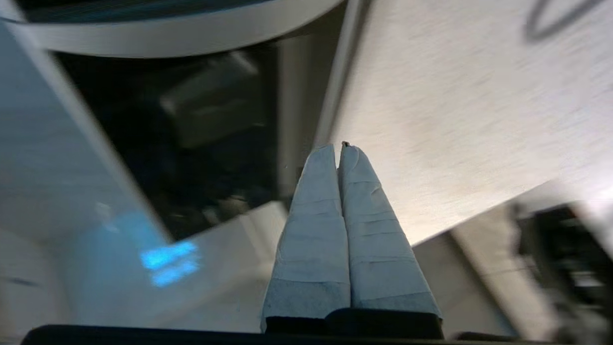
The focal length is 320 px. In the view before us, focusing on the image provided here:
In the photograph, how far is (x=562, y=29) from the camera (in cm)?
19.5

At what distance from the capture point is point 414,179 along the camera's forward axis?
1.195ft

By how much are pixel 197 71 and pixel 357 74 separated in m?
0.19

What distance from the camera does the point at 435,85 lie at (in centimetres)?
29.1

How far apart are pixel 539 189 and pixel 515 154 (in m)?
0.03

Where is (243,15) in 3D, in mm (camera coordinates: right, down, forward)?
(-45, -110, 222)

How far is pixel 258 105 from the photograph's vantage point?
1.147 feet

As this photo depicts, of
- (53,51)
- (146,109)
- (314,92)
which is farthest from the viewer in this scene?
(314,92)

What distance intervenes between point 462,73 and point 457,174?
0.313 feet

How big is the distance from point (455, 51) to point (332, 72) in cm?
13.8

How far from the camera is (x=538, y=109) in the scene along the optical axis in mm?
223

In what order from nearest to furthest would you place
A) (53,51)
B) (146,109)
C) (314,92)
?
(53,51), (146,109), (314,92)

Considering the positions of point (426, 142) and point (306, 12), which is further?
point (426, 142)

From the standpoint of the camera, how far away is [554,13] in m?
0.20

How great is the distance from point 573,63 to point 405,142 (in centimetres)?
17.1

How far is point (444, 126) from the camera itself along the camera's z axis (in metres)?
0.30

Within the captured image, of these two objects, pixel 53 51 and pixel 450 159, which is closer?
pixel 53 51

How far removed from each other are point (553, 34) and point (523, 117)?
0.191ft

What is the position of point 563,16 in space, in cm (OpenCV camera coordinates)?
(15.6, -9.5, 19.2)

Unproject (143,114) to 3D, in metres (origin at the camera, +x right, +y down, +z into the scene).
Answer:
(-0.147, -0.052, 0.284)

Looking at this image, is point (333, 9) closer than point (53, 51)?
No

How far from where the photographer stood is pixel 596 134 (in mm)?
200

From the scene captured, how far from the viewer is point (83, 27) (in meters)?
0.18
